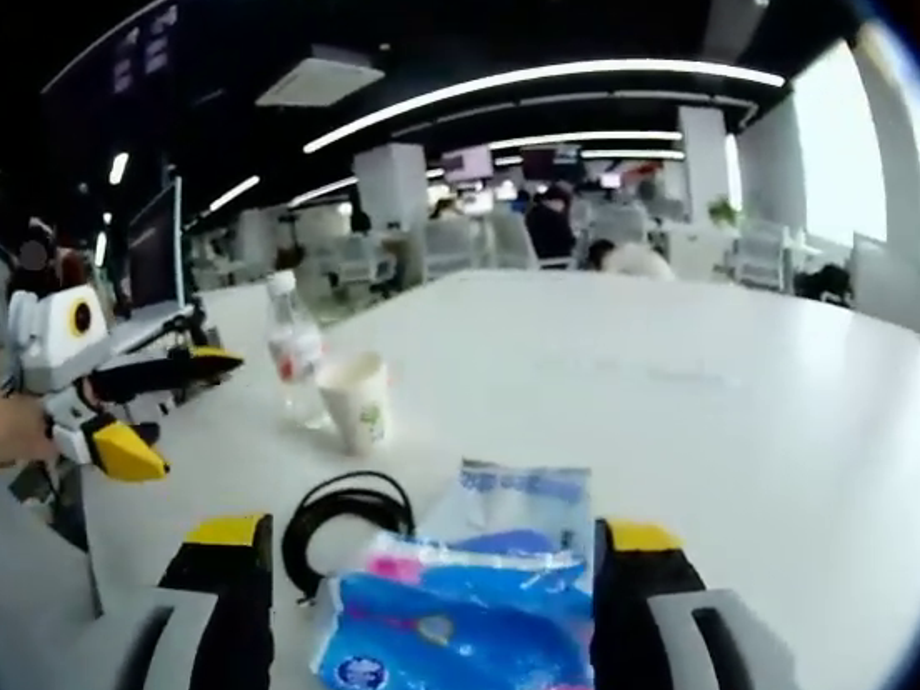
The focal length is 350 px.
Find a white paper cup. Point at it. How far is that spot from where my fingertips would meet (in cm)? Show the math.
Where the fingertips would meet: pixel (454, 510), depth ≈ 12.8 cm
White paper cup: pixel (367, 425), depth ≈ 31.6 cm
Ahead = object depth − fingertip depth = 31.6 − 12.8 = 18.8 cm
Right of the fingertips ≈ -6.4 cm
Down from the fingertips ≈ -0.1 cm
Total distance = √(ahead² + right² + down²) = √(18.8² + (-6.4)² + (-0.1)²) = 19.9 cm
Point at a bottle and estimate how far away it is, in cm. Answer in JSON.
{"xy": [297, 345], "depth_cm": 34.8}
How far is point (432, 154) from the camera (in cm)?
544.1
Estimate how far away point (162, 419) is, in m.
0.466
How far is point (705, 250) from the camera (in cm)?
210.1
